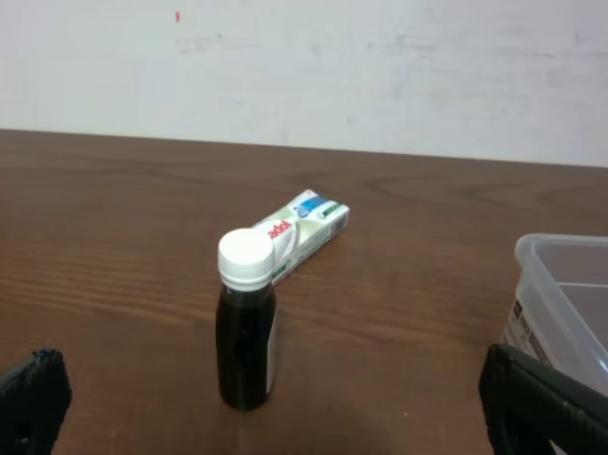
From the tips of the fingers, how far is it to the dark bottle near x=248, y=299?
139 mm

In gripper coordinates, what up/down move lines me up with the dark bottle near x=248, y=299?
71 mm down

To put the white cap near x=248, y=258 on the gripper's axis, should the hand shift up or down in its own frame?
down

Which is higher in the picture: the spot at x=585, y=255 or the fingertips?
the spot at x=585, y=255

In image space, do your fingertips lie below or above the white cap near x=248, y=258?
below

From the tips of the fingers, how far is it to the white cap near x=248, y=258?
132 mm

